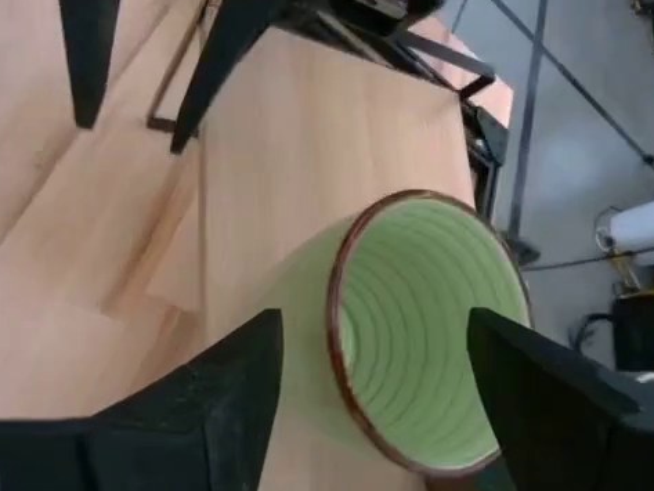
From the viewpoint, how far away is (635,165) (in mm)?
2748

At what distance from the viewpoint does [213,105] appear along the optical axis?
0.762ft

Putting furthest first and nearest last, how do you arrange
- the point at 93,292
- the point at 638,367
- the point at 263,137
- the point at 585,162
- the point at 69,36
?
1. the point at 585,162
2. the point at 638,367
3. the point at 93,292
4. the point at 263,137
5. the point at 69,36

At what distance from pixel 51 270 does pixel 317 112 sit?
0.21 metres

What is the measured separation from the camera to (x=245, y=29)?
152 mm

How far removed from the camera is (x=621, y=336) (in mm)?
2028

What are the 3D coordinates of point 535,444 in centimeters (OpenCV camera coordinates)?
(3.6, 3.5, 7.6)

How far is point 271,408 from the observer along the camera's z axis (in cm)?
9.3

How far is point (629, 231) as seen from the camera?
228.9 centimetres

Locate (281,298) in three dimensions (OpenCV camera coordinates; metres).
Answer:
(-0.023, 0.026, 0.226)

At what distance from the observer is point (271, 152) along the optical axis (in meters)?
0.24

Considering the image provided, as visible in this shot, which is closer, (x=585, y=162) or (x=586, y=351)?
(x=586, y=351)

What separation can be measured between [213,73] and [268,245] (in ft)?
0.32

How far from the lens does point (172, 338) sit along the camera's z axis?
1.096 feet

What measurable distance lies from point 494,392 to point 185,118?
0.13m

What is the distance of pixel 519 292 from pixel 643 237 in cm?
257.4

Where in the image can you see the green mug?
(414, 335)

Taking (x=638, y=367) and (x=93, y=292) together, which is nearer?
(x=93, y=292)
